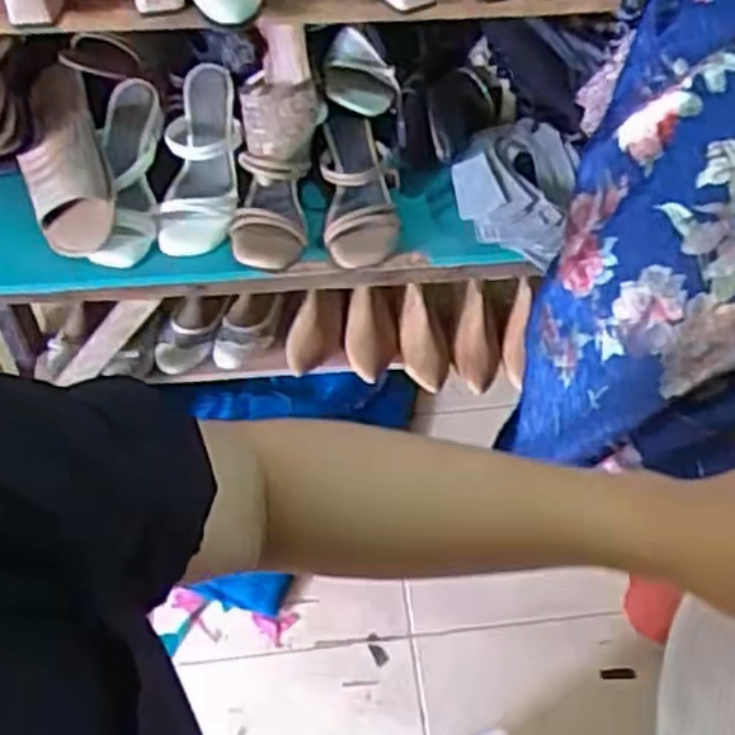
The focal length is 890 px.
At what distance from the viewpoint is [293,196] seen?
1061 millimetres

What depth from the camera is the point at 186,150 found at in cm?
102.3

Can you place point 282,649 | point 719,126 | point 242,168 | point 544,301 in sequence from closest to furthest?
point 719,126 < point 544,301 < point 242,168 < point 282,649

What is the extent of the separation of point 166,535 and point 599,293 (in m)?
0.500

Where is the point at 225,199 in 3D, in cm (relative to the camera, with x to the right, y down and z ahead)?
(-16.9, -19.9, 106.6)

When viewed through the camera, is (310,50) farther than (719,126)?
Yes

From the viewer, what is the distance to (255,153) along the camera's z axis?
1039 mm

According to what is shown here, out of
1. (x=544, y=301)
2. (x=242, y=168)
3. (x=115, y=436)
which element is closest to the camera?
(x=115, y=436)

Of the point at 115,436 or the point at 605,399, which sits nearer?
the point at 115,436

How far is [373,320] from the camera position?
142.2 cm

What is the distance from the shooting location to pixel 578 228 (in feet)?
2.593

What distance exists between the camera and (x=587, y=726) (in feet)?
4.348

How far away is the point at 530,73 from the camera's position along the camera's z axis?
1116mm

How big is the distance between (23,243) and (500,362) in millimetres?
727

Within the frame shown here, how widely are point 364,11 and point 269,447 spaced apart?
0.621 meters

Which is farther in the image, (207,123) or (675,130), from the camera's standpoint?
(207,123)

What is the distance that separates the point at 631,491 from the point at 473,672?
3.550 feet

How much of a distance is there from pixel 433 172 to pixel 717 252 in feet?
1.611

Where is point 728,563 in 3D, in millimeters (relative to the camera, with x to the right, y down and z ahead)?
(144, 78, 353)

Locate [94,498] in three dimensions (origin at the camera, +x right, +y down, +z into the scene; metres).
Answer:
(-0.105, 0.051, 0.344)

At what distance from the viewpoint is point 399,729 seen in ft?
4.386

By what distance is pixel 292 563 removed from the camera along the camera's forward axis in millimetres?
435

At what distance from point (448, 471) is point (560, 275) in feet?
1.407
